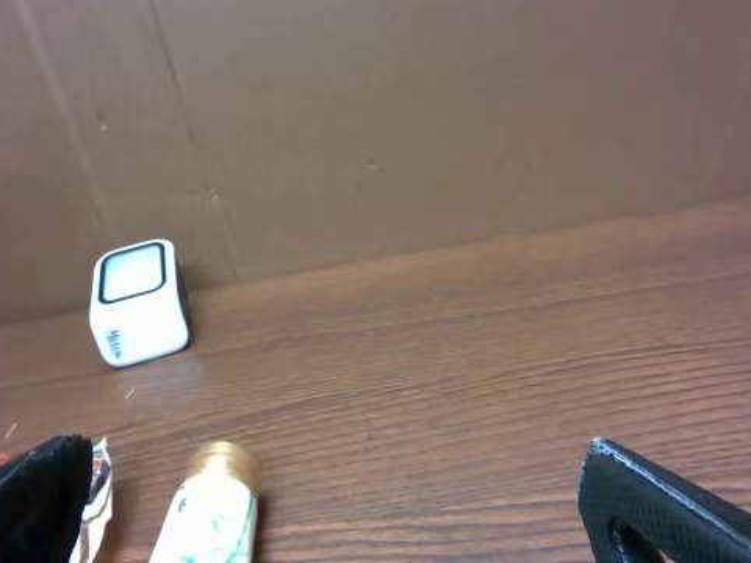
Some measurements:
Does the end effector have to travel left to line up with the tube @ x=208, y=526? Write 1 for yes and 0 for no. 1
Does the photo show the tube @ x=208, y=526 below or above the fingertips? Below
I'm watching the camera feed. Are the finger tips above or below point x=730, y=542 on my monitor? Above
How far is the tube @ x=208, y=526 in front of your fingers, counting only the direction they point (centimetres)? Approx. 11.6 centimetres
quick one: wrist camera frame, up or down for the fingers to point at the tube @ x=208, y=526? Down
